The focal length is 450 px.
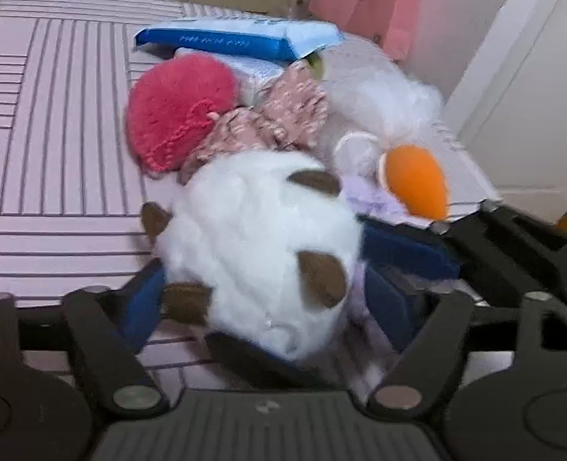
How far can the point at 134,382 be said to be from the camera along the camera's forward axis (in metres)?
0.067

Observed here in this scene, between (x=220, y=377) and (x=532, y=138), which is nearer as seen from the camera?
(x=220, y=377)

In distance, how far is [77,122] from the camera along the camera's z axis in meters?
0.226

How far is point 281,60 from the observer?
25.0 cm

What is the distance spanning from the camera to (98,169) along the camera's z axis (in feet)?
0.690

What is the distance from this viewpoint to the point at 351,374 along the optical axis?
18.7cm

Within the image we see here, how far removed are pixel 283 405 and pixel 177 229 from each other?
9.9 cm

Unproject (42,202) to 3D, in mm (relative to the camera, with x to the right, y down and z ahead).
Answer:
(-112, -10, 186)

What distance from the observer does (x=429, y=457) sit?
5.0 centimetres

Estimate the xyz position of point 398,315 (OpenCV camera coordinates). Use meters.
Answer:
(0.031, 0.023, 0.116)

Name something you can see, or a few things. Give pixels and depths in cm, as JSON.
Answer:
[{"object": "floral scrunchie", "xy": [272, 120], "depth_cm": 22.7}, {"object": "striped tablecloth", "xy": [51, 129], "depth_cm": 21.5}, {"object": "blue packet", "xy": [236, 36], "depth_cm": 25.4}, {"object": "orange sponge", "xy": [418, 180], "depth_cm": 24.5}, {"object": "white plush", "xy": [260, 250], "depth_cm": 13.9}, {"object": "red pom-pom", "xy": [179, 105], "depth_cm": 20.7}]

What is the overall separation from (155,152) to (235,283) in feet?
0.324

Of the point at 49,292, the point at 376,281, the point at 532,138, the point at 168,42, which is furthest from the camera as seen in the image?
the point at 532,138

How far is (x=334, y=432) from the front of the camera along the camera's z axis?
5.5 centimetres

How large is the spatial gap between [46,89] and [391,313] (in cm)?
23.1

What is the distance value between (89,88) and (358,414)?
0.836ft

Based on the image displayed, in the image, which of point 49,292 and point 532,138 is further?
point 532,138

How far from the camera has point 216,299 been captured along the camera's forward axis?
13.7 cm
